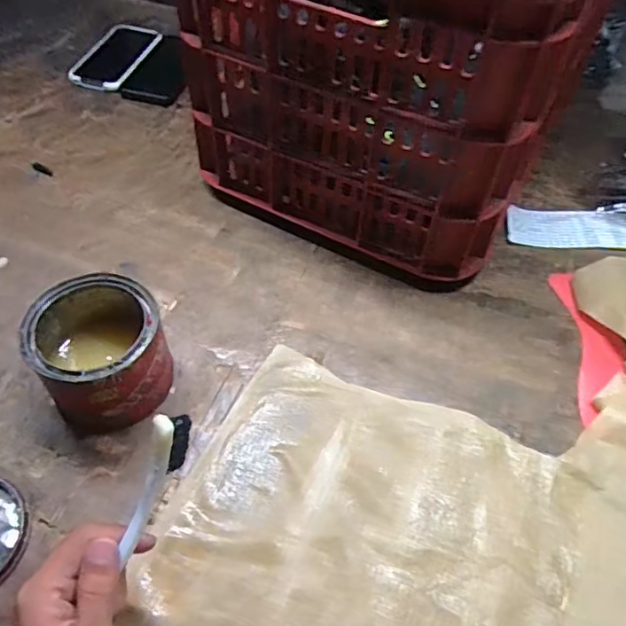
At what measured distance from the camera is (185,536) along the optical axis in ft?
1.403

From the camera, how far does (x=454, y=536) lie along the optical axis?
431mm

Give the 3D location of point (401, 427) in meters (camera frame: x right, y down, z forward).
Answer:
(0.078, 0.101, 0.489)

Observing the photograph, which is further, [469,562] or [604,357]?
[604,357]

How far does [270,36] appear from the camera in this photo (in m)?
0.473

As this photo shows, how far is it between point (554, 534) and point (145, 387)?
1.137 ft

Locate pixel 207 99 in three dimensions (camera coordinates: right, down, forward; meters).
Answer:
(-0.104, -0.210, 0.546)

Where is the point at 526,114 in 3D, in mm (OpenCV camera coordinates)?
(171, -159, 445)

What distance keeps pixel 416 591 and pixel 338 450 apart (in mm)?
121

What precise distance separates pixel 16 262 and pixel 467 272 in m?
0.470

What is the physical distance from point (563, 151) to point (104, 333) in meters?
0.605

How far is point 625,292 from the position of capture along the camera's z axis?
568mm

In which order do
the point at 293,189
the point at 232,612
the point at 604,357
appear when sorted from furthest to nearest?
the point at 293,189
the point at 604,357
the point at 232,612

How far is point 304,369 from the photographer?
0.520 m

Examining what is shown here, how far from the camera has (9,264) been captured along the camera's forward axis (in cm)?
58.0

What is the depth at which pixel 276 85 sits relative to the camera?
0.507m

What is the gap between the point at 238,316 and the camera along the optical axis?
21.79 inches

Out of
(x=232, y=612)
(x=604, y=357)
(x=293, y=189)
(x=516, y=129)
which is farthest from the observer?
(x=293, y=189)

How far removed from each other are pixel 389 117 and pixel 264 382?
257 mm

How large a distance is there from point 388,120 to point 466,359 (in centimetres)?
23.2

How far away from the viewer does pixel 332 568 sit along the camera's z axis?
41.5 cm

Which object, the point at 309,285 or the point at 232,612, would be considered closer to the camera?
the point at 232,612
